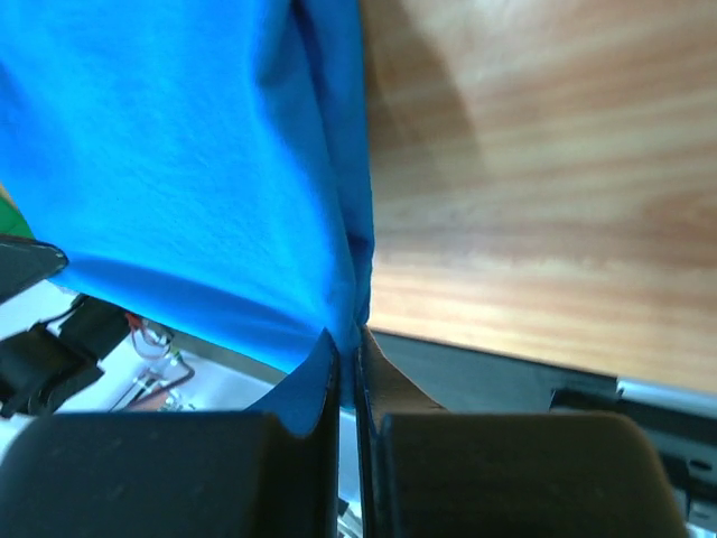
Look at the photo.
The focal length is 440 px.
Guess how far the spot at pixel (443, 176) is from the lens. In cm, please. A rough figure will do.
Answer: 13 centimetres
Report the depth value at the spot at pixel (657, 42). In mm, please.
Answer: 82 millimetres
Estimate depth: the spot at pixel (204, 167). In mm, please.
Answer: 151 millimetres
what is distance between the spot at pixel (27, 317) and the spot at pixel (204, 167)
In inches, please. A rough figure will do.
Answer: 28 inches
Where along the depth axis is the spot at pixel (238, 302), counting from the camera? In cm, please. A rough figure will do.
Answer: 18 centimetres
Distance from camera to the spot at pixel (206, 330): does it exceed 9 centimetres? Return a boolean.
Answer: true
